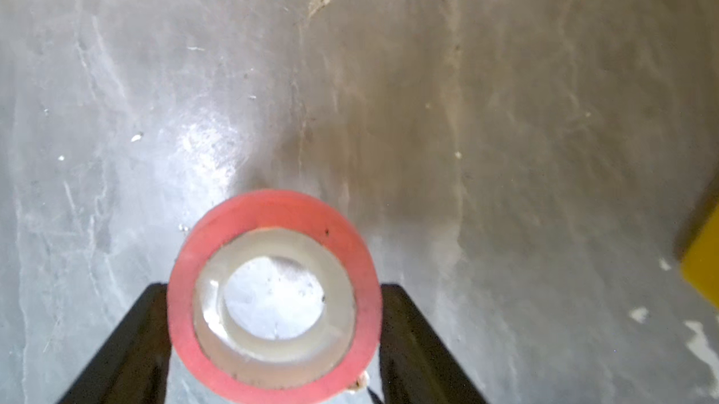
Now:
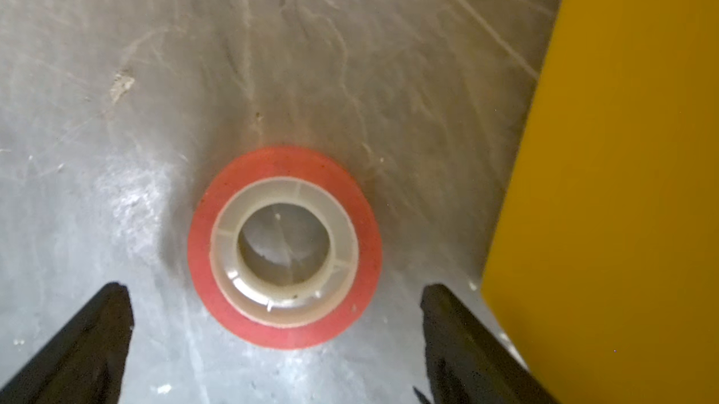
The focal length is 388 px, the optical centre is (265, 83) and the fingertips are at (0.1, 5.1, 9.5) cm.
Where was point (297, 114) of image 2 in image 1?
[501, 53]
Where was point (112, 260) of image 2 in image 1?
[282, 169]
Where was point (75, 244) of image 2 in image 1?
[250, 148]
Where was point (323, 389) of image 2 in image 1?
[471, 334]
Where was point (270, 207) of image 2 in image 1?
[451, 144]
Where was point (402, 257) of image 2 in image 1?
[588, 221]
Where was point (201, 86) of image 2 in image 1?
[402, 11]
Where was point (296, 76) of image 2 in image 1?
[509, 12]
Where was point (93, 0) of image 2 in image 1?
out of view
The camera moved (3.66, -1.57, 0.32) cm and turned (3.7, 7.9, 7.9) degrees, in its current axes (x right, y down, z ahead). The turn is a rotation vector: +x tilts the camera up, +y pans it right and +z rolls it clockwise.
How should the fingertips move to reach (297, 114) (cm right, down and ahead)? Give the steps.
Match in image 1: (501, 53)
Lens distortion: small
Without the rotation = (501, 53) rotated by (-3.7, -7.9, -7.9) degrees = (428, 53)
Parallax in x = 428 − 297 = 131 px
Pixels from centre = 428 − 265 = 163 px
Depth = (focal length × move right − pixels from centre × move ahead) / parallax = (388 × 3.66 − 163 × 0.32) / 131 = (1420.08 − 52.16) / 131 = 1367.92 / 131 = 10.4 cm
Right of the camera = (x − centre x) × depth / focal length = (297 − 265) × 10.4 / 388 = 0.9 cm
Down from the camera = (y − centre y) × depth / focal length = (114 − 83) × 10.4 / 388 = 0.8 cm
From the fingertips = (right, down, depth) − fingertips = (0.9, 0.8, 10.4) − (0.1, 5.1, 9.5) = (0.8, -4.3, 0.9) cm
Between the fingers? no
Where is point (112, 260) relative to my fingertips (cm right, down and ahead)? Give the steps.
Match in image 1: (282, 169)
Lens distortion: small
Without the rotation = (282, 169) rotated by (-3.7, -7.9, -7.9) degrees = (242, 196)
Parallax in x = 242 − 112 = 130 px
Pixels from centre = 242 − 265 = -23 px
Depth = (focal length × move right − pixels from centre × move ahead) / parallax = (388 × 3.66 − (-23) × 0.32) / 130 = (1420.08 − (-7.36)) / 130 = 1427.44 / 130 = 11.0 cm
Right of the camera ≈ -4.4 cm
Down from the camera ≈ 4.7 cm
From the fingertips = (right, down, depth) − fingertips = (-4.4, 4.7, 11.0) − (0.1, 5.1, 9.5) = (-4.5, -0.4, 1.5) cm
Between the fingers? maybe
